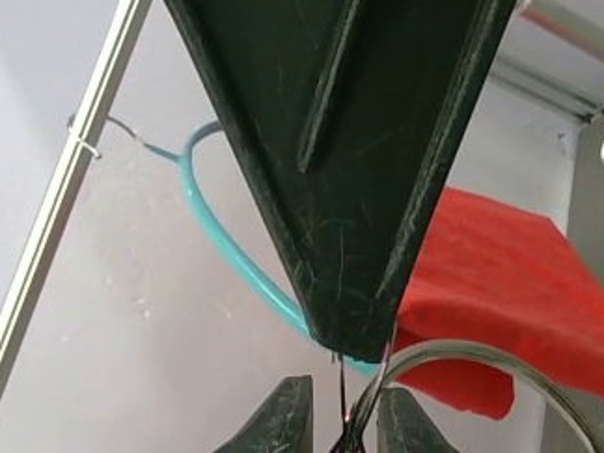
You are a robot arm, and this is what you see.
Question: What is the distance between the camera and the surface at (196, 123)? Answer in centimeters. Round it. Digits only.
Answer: 82

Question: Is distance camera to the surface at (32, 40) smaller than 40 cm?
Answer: No

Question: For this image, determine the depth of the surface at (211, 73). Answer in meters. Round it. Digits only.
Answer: 0.13

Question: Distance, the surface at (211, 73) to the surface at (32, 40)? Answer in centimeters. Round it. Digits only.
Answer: 74

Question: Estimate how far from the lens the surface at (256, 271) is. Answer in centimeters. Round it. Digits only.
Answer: 42

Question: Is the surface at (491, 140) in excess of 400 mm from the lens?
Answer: Yes

